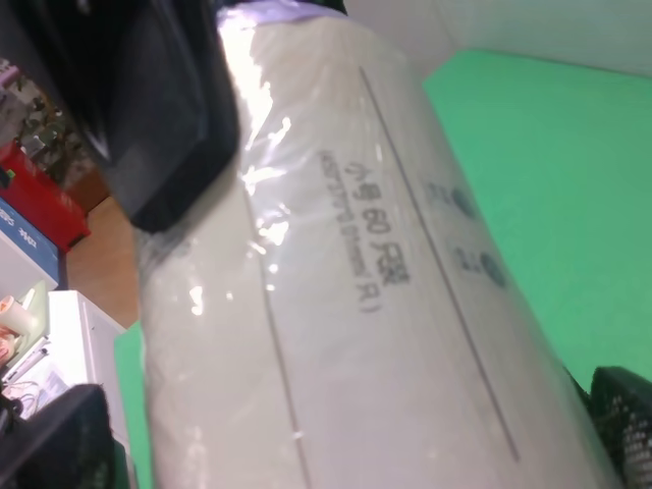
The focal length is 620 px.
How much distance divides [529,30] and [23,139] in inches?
116.17

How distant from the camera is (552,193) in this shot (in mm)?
551

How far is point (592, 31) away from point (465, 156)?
6.59 inches

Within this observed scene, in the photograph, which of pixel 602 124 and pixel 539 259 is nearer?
pixel 539 259

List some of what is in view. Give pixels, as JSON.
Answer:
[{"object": "label", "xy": [360, 284]}]

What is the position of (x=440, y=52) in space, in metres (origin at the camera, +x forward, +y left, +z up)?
(0.853, -0.153, 0.264)

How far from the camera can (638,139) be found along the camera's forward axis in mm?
541

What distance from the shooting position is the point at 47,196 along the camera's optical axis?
291.0 centimetres

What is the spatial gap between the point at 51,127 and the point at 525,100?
3.003m

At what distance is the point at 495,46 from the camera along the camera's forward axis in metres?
0.762

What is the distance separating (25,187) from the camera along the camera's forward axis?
285.9 cm

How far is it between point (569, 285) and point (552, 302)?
0.73 inches

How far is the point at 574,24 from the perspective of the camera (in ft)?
2.056

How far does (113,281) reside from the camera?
2.419m

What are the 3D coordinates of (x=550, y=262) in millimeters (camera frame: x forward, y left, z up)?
(497, -177, -13)

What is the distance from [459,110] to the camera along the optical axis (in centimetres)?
72.8

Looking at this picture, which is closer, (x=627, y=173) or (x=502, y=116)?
(x=627, y=173)

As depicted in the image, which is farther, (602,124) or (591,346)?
(602,124)
